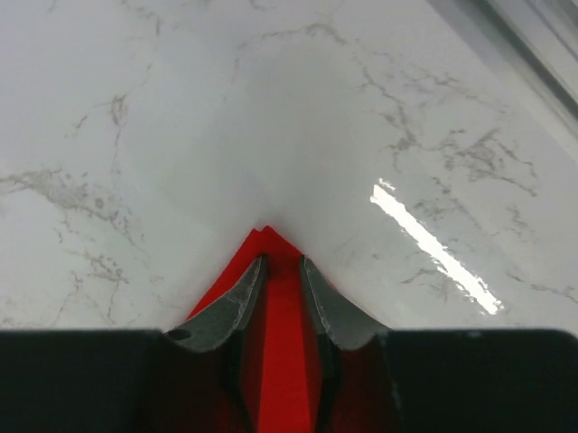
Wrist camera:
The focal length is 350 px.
> Tell me the distance from the viewpoint to the spot at pixel (274, 262). Give it in centimeters.
About 15.4cm
> How far into the scene is the spot at pixel (534, 261), counting from the camera in centimeters?
About 14.3cm
> Can you tell how far the spot at pixel (408, 101) is from the camera in centimeters?
About 13.5cm
> Looking at this photo, what's the depth of the spot at pixel (228, 64) in centimeters?
About 14.0cm
> Verify: the spot at pixel (26, 280) has smaller depth from the camera than the spot at pixel (523, 202).
No
> How far is the spot at pixel (181, 276) from where the picture was taken in centimeters?
About 16.3cm
